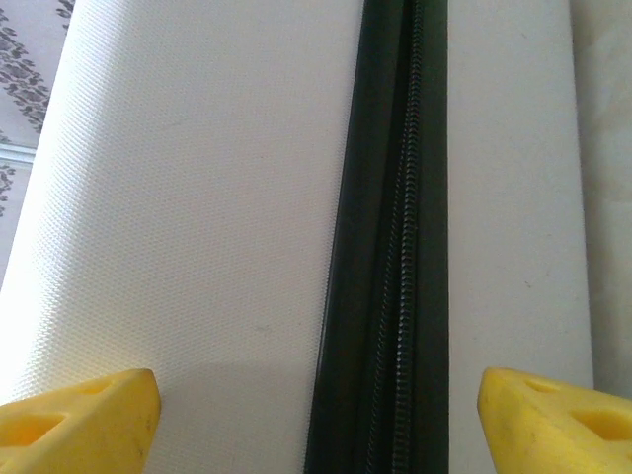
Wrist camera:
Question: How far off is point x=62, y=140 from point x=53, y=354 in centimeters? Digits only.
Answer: 5

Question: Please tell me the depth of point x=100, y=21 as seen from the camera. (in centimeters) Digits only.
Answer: 10

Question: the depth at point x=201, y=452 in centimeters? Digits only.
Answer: 10

